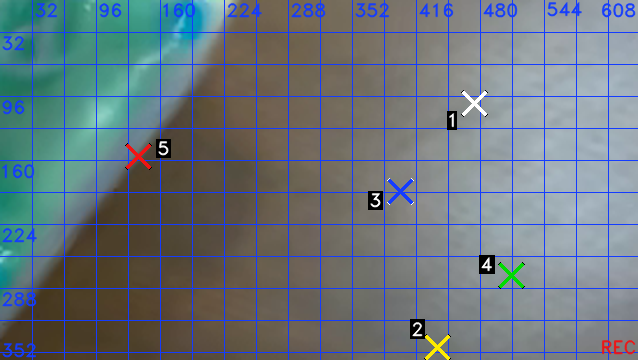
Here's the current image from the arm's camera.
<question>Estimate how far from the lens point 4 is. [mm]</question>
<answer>152 mm</answer>
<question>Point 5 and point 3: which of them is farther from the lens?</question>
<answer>point 3</answer>
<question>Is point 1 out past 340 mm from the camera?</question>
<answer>no</answer>
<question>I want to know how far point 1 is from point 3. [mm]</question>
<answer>30 mm</answer>
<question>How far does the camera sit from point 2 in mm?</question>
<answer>138 mm</answer>
